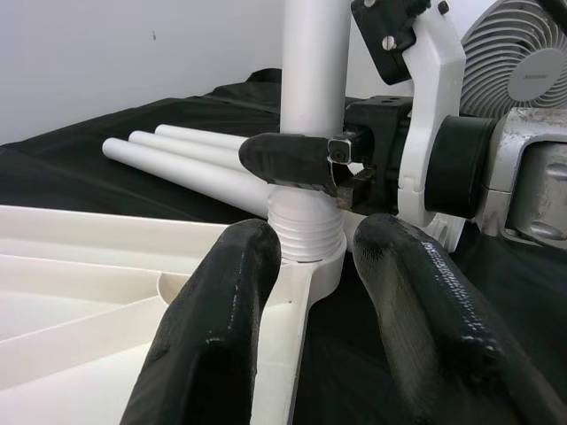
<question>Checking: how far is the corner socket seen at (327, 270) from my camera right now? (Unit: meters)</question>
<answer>Roughly 0.214 m.</answer>
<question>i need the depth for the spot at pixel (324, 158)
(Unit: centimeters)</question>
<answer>Roughly 16.8 cm.</answer>
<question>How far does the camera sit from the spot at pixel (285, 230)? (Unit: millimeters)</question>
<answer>Roughly 211 mm.</answer>
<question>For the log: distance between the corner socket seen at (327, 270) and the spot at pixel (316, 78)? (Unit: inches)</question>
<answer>Roughly 4.2 in.</answer>
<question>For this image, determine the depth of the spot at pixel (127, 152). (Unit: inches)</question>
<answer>Roughly 15.3 in.</answer>
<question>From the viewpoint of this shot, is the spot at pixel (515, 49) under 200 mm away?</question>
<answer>No.</answer>
